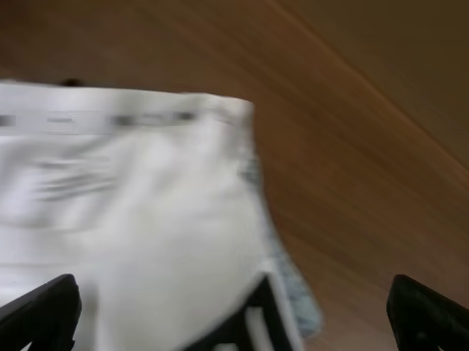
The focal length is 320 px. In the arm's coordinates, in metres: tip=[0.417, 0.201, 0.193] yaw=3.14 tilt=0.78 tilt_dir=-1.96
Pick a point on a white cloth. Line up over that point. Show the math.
White cloth: pixel (64, 193)
Spot straight below the gripper: (153, 269)
Gap right in the image ≈ -0.077 m
Gap up in the image ≈ 0.061 m
Image right, in the arm's axes = (cos(yaw), sin(yaw)) = (cos(3.14), sin(3.14)) = (-1.000, 0.002)
Image up, in the arm's axes = (-sin(yaw), cos(yaw)) = (-0.002, -1.000)
Move = gap right · image right + gap up · image up = -0.077 · (-1.000, 0.002) + 0.061 · (-0.002, -1.000) = (0.077, -0.061) m
New position = tip + move = (0.417, 0.201) + (0.077, -0.061) = (0.494, 0.140) m
Length of the move = √(0.077² + (-0.061)²) = 0.098 m
Already lined up (within 0.02 m)? 0.098 ≥ 0.02, so no
